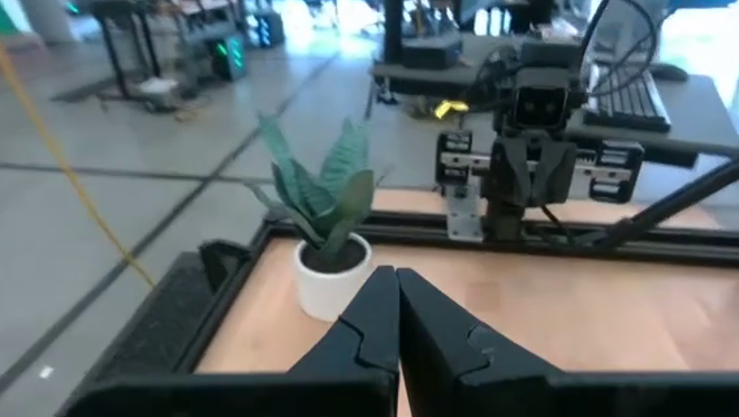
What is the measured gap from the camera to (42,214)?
2.50 meters

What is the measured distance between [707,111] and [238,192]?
2367 millimetres

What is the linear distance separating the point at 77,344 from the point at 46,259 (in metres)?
0.74

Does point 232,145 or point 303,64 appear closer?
point 232,145

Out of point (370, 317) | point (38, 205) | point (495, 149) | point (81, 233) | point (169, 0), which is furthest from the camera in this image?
point (169, 0)

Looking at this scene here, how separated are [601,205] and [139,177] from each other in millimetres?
2967

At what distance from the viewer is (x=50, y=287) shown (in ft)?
6.32

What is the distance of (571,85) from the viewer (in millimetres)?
389

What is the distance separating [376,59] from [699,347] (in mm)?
921

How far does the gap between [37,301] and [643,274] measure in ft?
7.50

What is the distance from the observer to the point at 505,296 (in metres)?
0.56

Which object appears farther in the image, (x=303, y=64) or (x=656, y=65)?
(x=303, y=64)

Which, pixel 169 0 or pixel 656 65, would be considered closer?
pixel 656 65

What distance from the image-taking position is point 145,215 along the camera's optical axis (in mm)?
2474

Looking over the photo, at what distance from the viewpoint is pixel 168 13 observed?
13.755 feet

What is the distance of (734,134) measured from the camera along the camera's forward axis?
2.710 feet

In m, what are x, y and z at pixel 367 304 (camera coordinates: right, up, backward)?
(0.000, -0.019, -0.083)

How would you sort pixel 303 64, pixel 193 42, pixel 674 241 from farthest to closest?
1. pixel 303 64
2. pixel 193 42
3. pixel 674 241

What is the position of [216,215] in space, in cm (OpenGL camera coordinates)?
(-90.2, -4.2, -246.2)

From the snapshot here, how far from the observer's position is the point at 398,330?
0.251 feet

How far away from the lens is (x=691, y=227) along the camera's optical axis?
66.0 cm

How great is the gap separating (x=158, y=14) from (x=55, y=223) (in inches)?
104.69

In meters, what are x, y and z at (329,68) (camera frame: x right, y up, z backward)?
(-0.495, 1.733, -5.237)
